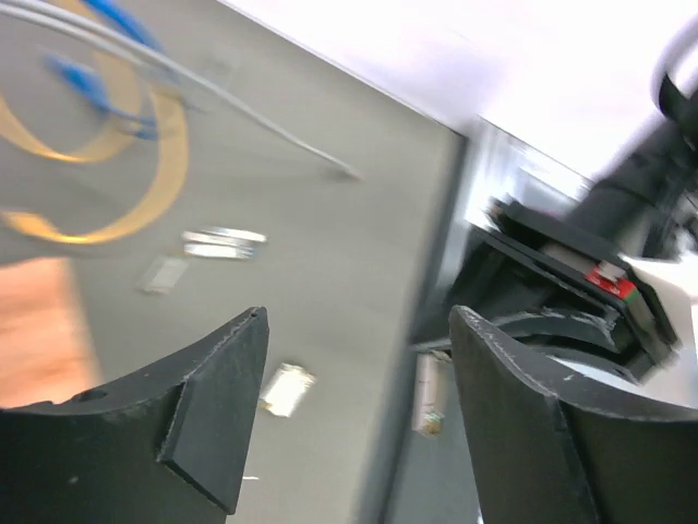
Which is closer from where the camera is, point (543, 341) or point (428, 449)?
point (543, 341)

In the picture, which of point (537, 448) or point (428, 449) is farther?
point (428, 449)

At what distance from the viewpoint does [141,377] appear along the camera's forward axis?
0.09 m

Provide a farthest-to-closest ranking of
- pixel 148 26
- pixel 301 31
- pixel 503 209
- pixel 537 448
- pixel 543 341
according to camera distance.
pixel 301 31 > pixel 148 26 > pixel 503 209 > pixel 543 341 > pixel 537 448

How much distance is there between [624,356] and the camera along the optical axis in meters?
0.19

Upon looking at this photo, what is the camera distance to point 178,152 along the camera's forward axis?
51.1 centimetres

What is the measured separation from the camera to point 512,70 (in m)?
0.63

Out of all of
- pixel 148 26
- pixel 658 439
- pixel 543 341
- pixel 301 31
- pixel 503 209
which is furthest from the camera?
pixel 301 31

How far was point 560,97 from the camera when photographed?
2.104ft

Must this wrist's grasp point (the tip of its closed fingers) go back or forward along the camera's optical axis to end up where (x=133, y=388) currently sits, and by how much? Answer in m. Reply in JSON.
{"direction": "back", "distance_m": 0.068}

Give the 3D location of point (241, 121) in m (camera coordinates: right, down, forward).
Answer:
(-0.148, -0.185, 0.558)

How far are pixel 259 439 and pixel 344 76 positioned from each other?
20.43 inches

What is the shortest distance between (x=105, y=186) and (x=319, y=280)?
0.26 meters

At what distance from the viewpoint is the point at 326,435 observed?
46.6 centimetres

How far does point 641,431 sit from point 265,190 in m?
0.52

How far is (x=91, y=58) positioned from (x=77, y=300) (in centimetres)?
30.2

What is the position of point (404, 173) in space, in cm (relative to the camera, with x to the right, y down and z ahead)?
(7.3, -13.2, 62.9)

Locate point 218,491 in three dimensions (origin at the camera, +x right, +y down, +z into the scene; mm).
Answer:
(-32, 55, 101)

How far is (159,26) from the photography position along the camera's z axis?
0.56 m

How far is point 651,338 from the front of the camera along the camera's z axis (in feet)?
0.63

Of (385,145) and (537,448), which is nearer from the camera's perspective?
(537,448)

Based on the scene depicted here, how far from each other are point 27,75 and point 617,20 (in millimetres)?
706

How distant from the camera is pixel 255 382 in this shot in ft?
0.45

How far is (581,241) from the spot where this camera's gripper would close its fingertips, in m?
0.12

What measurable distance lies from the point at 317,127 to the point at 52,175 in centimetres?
32.4

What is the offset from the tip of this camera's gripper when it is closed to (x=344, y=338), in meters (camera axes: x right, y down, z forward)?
(-0.013, 0.072, 0.360)

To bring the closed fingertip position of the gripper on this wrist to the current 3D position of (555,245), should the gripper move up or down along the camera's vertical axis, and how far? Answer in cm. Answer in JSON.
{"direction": "up", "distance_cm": 2.8}
